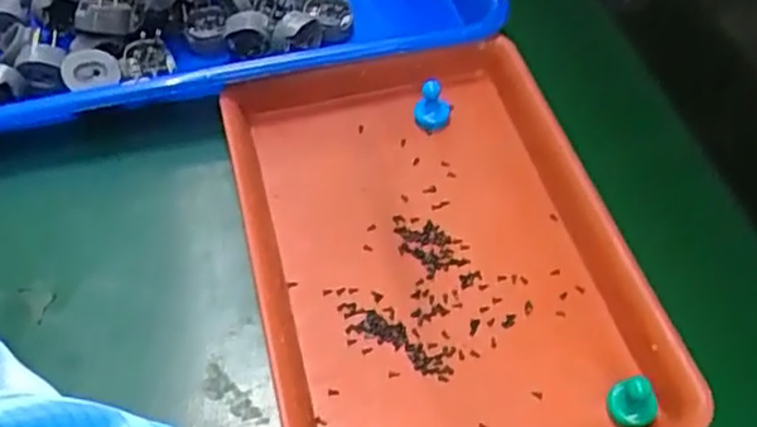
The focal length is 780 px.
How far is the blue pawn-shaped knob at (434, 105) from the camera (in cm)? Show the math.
Edges: (432, 78), (432, 132)
True size ≈ 2.8 cm
Size in pixels = 132 − 78 = 54 px
Depth = focal length × true size ÷ size in pixels = 780 × 2.8 ÷ 54 = 40.4 cm
